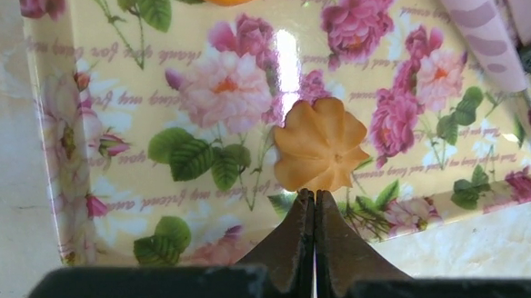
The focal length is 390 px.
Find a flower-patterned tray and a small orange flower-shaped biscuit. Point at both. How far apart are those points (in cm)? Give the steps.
Flower-patterned tray: at (171, 74), depth ≈ 13.5 cm
Small orange flower-shaped biscuit: at (318, 140), depth ≈ 15.6 cm
Difference in the image plane ≈ 5.6 cm
Depth difference = 15.6 - 13.5 = 2.1 cm
Straight-line distance = √(difference in the image plane² + depth difference²) = √(5.6² + 2.1²) = 6.0 cm
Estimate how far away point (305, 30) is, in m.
0.155
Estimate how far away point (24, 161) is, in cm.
12.1
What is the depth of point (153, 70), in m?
0.132
